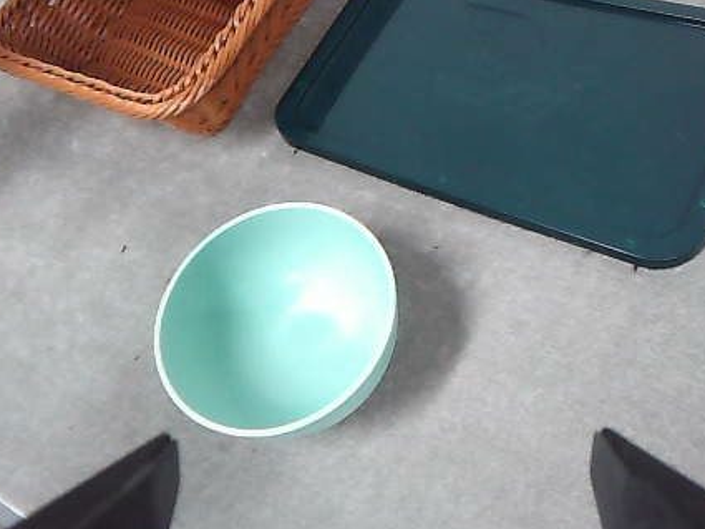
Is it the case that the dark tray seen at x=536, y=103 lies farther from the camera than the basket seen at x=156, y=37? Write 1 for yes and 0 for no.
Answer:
0
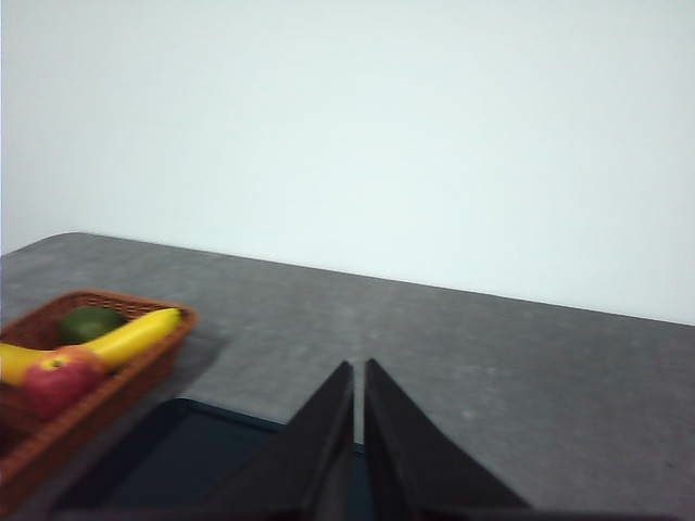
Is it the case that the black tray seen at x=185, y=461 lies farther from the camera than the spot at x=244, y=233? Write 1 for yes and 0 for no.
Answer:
0
